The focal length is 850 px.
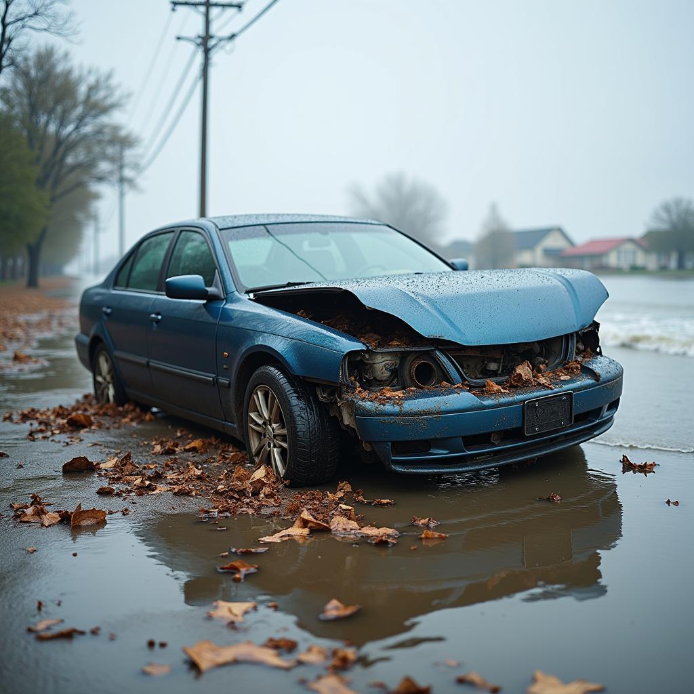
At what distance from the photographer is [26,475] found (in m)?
5.00

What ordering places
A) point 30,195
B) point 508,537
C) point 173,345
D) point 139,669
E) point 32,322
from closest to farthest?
1. point 139,669
2. point 508,537
3. point 173,345
4. point 32,322
5. point 30,195

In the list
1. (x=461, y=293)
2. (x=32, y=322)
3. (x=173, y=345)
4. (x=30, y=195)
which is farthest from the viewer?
(x=30, y=195)

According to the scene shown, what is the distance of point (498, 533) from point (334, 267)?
2.43m

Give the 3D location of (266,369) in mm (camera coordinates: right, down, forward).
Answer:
(-444, 121, 4648)

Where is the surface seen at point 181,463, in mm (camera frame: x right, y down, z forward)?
(-1030, 730, 5289)

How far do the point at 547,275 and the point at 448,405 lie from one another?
1.35 meters

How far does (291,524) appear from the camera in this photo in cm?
397

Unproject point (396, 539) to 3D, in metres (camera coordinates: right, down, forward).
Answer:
(0.21, 0.84, 3.68)

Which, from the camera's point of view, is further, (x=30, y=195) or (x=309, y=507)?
(x=30, y=195)

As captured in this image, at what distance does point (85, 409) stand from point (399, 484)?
3.77m

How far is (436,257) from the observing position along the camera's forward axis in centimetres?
626

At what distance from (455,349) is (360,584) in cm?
157

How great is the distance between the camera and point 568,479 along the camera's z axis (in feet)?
15.3

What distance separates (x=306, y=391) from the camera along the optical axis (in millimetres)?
4461

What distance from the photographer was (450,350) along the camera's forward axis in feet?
14.3

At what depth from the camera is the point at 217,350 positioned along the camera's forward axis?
17.1 ft

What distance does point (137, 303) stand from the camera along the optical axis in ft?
21.4

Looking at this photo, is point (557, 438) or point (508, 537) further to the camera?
point (557, 438)

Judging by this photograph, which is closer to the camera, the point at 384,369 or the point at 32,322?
the point at 384,369

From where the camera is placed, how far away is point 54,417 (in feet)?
22.9

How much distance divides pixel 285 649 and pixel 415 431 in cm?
164

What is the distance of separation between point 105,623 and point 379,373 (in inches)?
75.5
